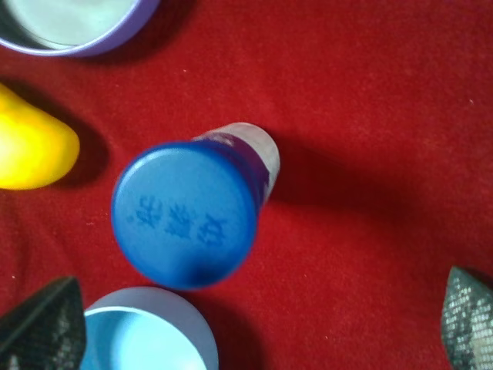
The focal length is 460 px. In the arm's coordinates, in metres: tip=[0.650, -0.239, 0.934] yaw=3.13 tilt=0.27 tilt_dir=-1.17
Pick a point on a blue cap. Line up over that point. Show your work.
Blue cap: at (186, 206)
Where the gripper would land: (283, 190)
Error right in the image ≈ -0.028 m
Error up in the image ≈ 0.020 m (measured parallel to the ground, though from here the point appears below the landing spot)
Image right, in the arm's axes = (cos(yaw), sin(yaw)) = (cos(3.13), sin(3.13)) = (-1.000, 0.012)
Image up, in the arm's axes = (-sin(yaw), cos(yaw)) = (-0.012, -1.000)
Move = error right * image right + error up * image up = -0.028 * (-1.000, 0.012) + 0.020 * (-0.012, -1.000) = (0.028, -0.020) m
New position = tip + move = (0.650, -0.239) + (0.028, -0.020) = (0.678, -0.259) m
Length of the move = sqrt(0.028^2 + (-0.020)^2) = 0.034 m
Lined up before moving (within 0.02 m)? 0.034 >= 0.02, so no
